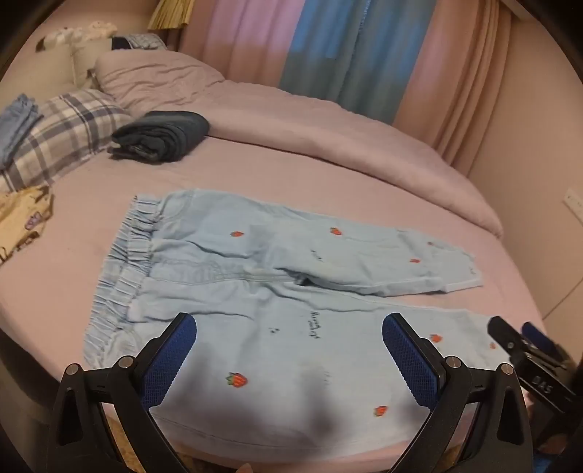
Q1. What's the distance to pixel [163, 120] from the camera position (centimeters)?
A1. 42 centimeters

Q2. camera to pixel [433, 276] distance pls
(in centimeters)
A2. 32 centimeters

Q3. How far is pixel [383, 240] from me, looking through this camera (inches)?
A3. 15 inches

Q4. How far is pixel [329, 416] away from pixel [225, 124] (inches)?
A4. 28 inches

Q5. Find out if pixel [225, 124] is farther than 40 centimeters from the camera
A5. yes

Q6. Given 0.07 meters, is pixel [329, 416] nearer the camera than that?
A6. no

